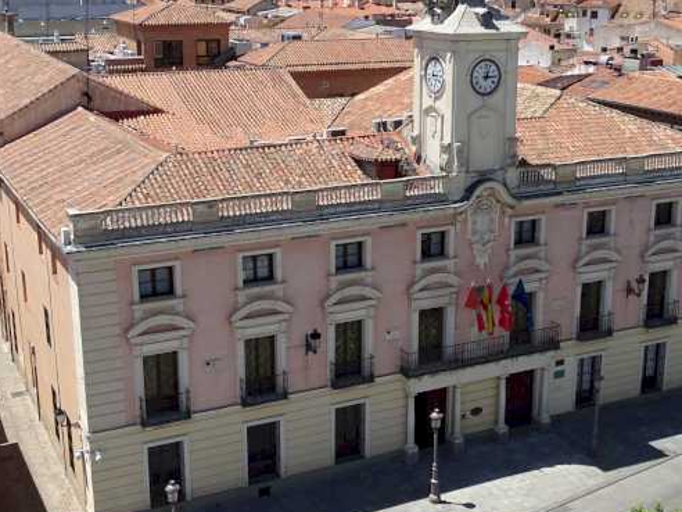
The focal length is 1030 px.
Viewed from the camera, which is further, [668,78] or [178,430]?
[668,78]

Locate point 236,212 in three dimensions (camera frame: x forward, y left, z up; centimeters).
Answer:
(3422, 347, 143)

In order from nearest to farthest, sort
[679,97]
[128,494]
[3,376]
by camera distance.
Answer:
[128,494] → [3,376] → [679,97]

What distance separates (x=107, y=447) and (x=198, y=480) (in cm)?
371

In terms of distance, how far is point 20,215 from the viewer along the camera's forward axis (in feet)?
133

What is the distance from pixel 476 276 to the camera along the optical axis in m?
39.1

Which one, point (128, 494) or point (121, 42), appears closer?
point (128, 494)

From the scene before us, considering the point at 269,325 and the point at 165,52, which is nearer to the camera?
the point at 269,325

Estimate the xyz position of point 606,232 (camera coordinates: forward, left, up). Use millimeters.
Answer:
(41449, -10809, 960)

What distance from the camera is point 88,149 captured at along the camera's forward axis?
39980mm

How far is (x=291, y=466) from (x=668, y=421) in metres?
16.6

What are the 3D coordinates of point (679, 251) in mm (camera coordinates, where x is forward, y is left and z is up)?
(42719, -14254, 176)

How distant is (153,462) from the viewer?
35435 millimetres

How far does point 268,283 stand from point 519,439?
1325 cm

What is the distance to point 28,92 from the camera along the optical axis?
1878 inches

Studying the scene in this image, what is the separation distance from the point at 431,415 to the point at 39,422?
1731 centimetres

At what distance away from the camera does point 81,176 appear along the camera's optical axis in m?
37.5

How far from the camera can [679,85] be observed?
2668 inches

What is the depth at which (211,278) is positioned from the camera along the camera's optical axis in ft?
113

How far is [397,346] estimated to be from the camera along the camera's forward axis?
126ft

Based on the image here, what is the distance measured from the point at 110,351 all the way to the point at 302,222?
7.66m

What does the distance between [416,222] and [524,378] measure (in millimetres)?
9217

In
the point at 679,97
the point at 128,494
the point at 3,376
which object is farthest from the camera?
the point at 679,97
